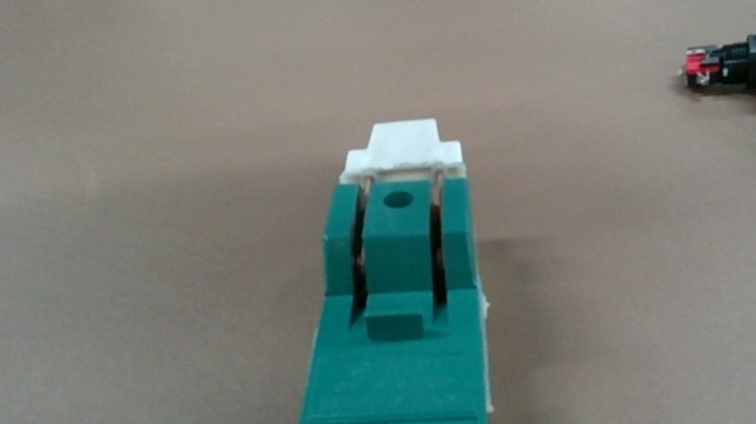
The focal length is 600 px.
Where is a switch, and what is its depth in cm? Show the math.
Pixel: (401, 390)
Edges: (309, 365), (487, 357)
Apparent size = √((487 − 309)² + (365 − 357)²) = 178 px
Physical size ≈ 4.3 cm
Distance from the camera = focal length × physical size ÷ apparent size = 600 × 4.3 ÷ 178 = 14.5 cm
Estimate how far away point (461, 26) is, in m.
0.425
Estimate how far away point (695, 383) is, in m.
0.174
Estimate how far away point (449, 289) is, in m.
0.161
